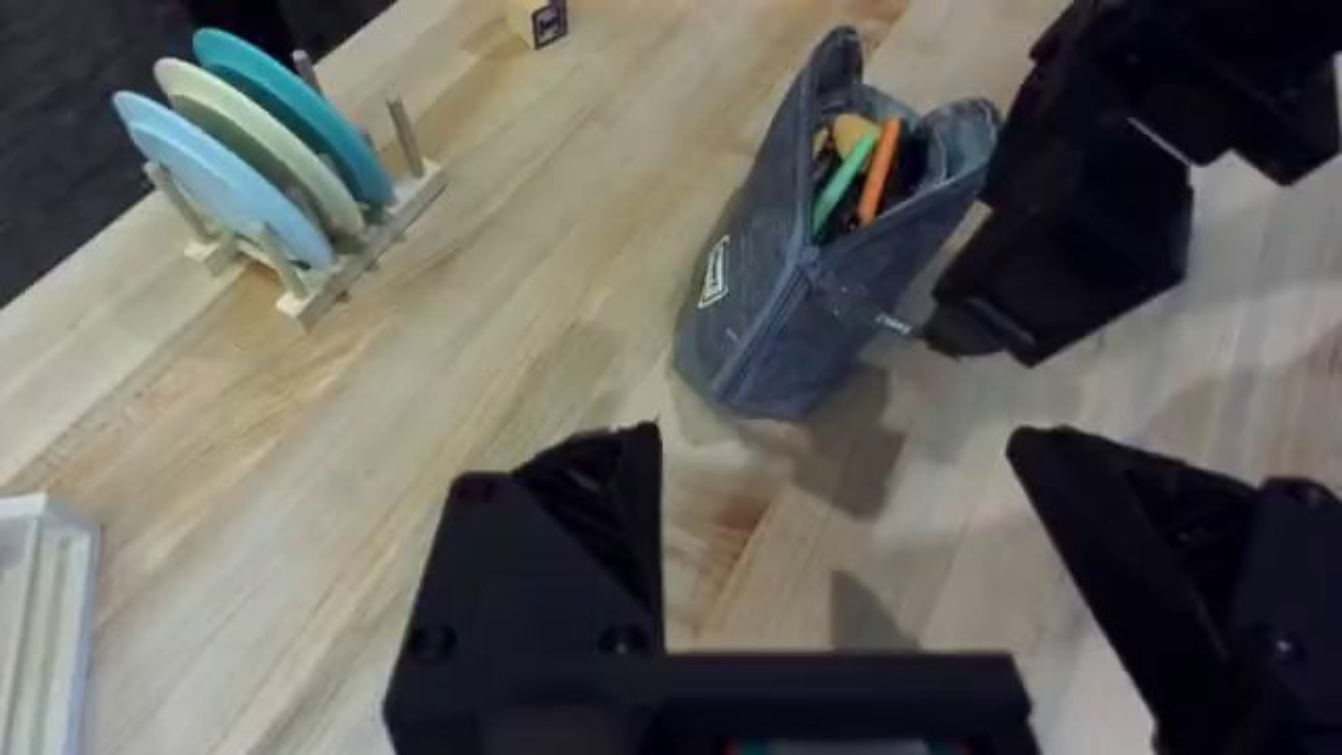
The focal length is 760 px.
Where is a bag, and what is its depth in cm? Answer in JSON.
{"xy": [829, 252], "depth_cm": 35.2}
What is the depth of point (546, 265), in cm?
44.8
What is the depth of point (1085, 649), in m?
0.358
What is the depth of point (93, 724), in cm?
32.0
